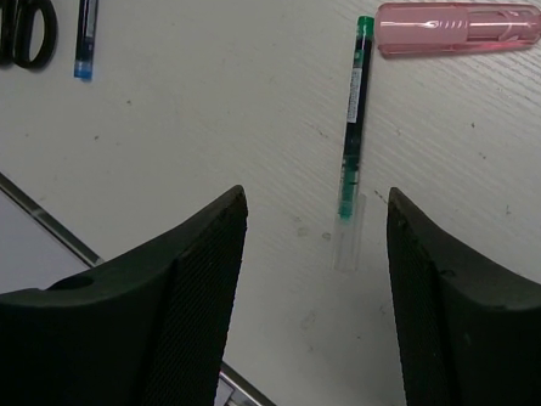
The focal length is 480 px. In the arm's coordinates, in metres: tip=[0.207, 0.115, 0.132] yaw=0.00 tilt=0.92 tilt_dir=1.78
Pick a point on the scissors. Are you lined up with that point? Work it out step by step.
Scissors: at (20, 4)
Spot straight below the gripper: (384, 176)
Error right in the image ≈ -0.253 m
Error up in the image ≈ 0.114 m
Image right, in the arm's axes = (cos(yaw), sin(yaw)) = (cos(0.00), sin(0.00)) = (1.000, 0.000)
Image up, in the arm's axes = (-sin(yaw), cos(yaw)) = (0.000, 1.000)
Move = error right × image right + error up × image up = -0.253 × (1.000, 0.000) + 0.114 × (0.000, 1.000) = (-0.253, 0.114) m
Target = tip + move = (0.207, 0.115) + (-0.253, 0.114) = (-0.046, 0.229) m
Distance to move = √((-0.253)² + 0.114²) = 0.277 m
Lined up (within 0.02 m)? 0.277 ≥ 0.02, so no
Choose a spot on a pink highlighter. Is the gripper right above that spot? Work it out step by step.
Pink highlighter: at (458, 28)
Spot straight below the gripper: (384, 176)
Error right in the image ≈ 0.041 m
Error up in the image ≈ 0.077 m
Image right, in the arm's axes = (cos(yaw), sin(yaw)) = (cos(0.00), sin(0.00)) = (1.000, 0.000)
Image up, in the arm's axes = (-sin(yaw), cos(yaw)) = (0.000, 1.000)
Move = error right × image right + error up × image up = 0.041 × (1.000, 0.000) + 0.077 × (0.000, 1.000) = (0.041, 0.077) m
Target = tip + move = (0.207, 0.115) + (0.041, 0.077) = (0.248, 0.192) m
Distance to move = √(0.041² + 0.077²) = 0.087 m
Lined up (within 0.02 m)? 0.087 ≥ 0.02, so no
